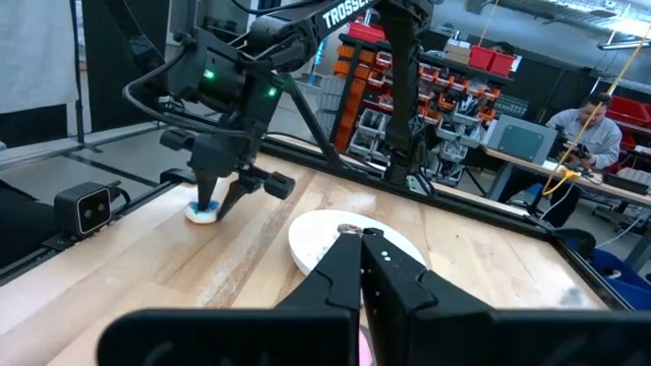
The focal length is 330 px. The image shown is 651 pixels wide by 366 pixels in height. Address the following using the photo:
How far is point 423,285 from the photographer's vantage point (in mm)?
67

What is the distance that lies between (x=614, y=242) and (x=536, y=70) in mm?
1890

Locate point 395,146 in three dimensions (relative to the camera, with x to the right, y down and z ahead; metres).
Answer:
(0.144, -0.080, 0.699)

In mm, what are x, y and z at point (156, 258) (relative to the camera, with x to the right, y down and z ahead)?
(-185, 80, 355)

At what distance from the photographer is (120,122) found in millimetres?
2536

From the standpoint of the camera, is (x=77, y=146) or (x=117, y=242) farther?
(x=77, y=146)

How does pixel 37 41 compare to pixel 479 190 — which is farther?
pixel 479 190

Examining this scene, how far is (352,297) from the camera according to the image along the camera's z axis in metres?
0.063

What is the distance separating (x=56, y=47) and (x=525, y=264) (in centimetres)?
257.9

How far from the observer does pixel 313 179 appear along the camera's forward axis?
0.679 m

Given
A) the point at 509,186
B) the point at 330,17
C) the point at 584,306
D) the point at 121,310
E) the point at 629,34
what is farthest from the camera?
the point at 629,34

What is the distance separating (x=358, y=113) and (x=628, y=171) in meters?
1.877

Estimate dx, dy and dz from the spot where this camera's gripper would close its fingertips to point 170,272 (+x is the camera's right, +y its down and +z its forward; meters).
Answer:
(-0.174, 0.074, 0.233)

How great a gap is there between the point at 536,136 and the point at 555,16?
8.804 ft

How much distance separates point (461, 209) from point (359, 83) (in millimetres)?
1843

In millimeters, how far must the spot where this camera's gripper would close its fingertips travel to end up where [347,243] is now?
18

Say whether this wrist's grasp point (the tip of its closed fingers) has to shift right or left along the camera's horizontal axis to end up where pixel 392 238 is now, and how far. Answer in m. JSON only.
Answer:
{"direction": "right", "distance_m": 0.089}

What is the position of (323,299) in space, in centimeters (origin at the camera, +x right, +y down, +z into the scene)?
(-0.1, 2.1, 6.1)

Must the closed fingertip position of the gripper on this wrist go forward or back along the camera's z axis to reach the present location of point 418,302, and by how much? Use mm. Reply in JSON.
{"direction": "back", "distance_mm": 48}

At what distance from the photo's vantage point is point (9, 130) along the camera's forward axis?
1.832 m

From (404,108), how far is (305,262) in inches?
15.46

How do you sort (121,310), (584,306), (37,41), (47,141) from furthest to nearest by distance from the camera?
1. (47,141)
2. (37,41)
3. (584,306)
4. (121,310)

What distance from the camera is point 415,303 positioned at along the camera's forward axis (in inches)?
2.38

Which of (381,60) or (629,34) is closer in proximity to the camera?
(381,60)

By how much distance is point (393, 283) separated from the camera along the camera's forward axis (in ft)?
0.226

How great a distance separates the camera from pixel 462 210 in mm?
714

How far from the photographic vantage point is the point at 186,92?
1.137 ft
